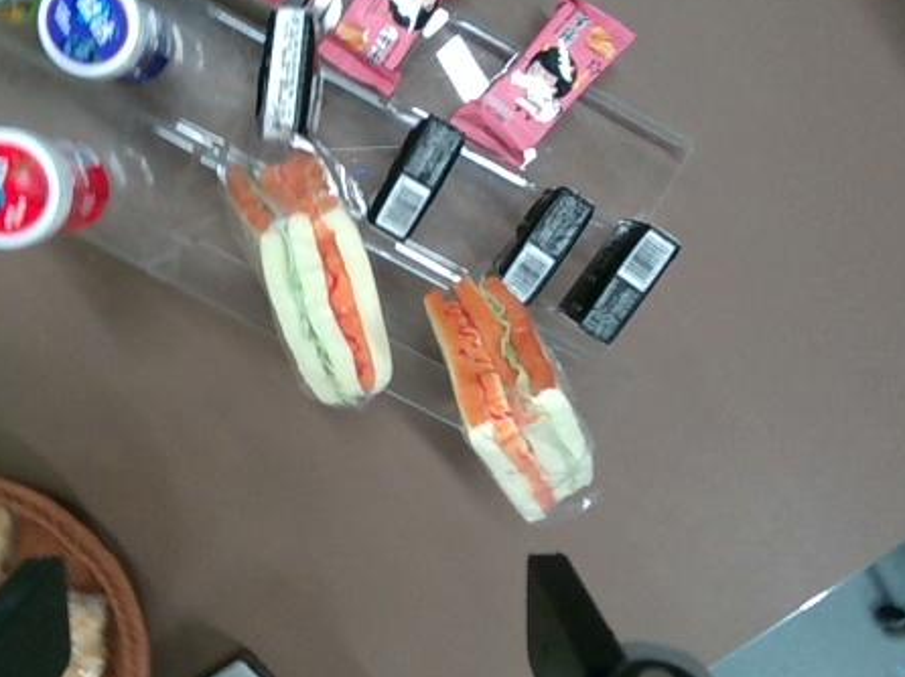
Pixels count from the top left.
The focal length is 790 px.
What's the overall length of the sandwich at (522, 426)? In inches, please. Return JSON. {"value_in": 5.3}
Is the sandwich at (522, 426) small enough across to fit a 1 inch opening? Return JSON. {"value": false}
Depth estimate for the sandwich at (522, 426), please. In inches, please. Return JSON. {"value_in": 14.1}
